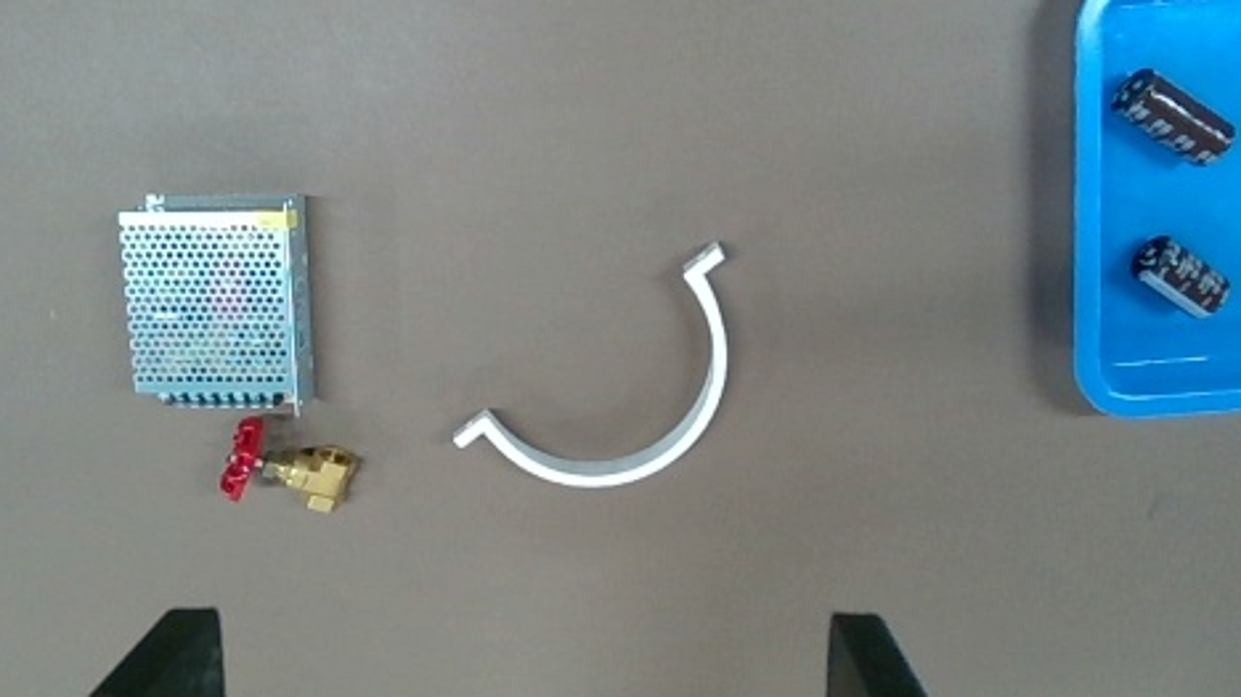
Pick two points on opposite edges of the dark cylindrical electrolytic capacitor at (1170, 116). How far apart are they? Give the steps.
Physical size ~ 6.5 cm
Edges: (1125, 85), (1223, 153)
Size in pixels = sqrt((1223 - 1125)**2 + (153 - 85)**2) = 119 px
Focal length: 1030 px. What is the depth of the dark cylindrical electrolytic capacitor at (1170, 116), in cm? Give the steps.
Depth = focal length * physical size / size in pixels = 1030 * 6.5 / 119 = 56.3 cm
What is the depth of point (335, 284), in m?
0.633
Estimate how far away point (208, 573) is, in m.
0.672
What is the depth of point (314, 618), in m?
0.676
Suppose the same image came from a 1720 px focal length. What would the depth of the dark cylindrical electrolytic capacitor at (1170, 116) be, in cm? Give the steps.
Depth = focal length * physical size / size in pixels = 1720 * 6.5 / 119 = 93.9 cm
